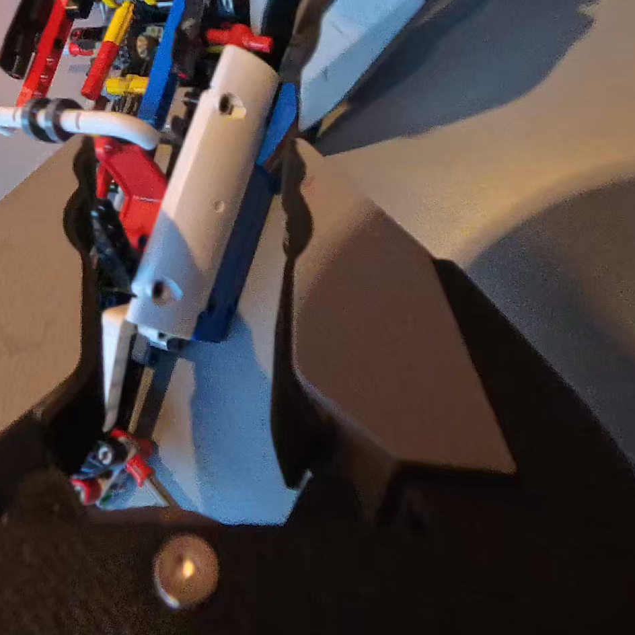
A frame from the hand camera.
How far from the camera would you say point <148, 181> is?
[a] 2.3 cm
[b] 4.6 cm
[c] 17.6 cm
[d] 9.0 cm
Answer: [c] 17.6 cm
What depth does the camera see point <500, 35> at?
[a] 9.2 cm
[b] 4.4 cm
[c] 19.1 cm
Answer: [c] 19.1 cm
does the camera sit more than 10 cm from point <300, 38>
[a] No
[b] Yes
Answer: [b] Yes
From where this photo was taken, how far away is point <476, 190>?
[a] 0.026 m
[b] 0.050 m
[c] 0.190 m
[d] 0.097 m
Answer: [c] 0.190 m
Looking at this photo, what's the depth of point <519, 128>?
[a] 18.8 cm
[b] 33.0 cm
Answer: [a] 18.8 cm
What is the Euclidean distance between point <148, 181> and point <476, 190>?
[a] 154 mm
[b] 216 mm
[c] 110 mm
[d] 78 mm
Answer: [c] 110 mm
